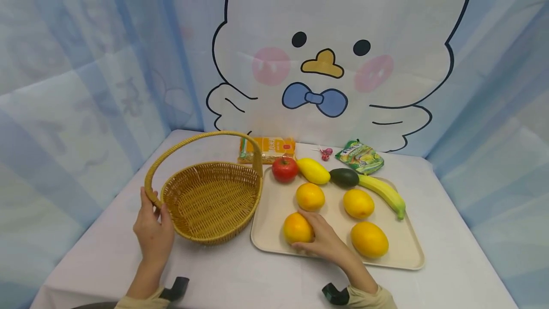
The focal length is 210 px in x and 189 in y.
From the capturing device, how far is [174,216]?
0.501m

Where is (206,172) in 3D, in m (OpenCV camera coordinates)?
(-0.199, 0.054, 0.624)

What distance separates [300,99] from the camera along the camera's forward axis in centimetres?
70.0

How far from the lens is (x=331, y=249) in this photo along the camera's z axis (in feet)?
1.383

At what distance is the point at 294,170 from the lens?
2.095 ft

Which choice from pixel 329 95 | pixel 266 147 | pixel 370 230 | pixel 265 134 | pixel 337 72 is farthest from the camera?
pixel 265 134

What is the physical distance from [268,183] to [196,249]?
27.8cm

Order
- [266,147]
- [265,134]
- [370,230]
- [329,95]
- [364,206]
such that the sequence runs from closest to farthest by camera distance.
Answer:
1. [370,230]
2. [364,206]
3. [329,95]
4. [266,147]
5. [265,134]

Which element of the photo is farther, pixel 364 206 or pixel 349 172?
pixel 349 172

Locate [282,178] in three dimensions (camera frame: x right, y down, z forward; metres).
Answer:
(0.030, 0.075, 0.628)

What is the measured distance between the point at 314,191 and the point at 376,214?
20.0 centimetres

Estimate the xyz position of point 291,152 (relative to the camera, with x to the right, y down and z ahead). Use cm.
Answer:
(6.7, -1.5, 73.3)

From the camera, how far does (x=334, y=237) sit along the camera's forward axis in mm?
446

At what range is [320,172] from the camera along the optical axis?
63.4 cm

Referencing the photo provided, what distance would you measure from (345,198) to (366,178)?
13.4 centimetres

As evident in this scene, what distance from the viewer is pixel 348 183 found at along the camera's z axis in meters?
0.644

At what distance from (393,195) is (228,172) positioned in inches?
19.62

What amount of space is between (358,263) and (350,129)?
507 millimetres

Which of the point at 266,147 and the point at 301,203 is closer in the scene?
the point at 301,203

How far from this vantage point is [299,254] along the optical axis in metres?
0.501

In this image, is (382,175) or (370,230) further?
(382,175)

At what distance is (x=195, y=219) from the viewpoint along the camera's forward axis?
1.793 ft

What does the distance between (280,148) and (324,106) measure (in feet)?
0.715
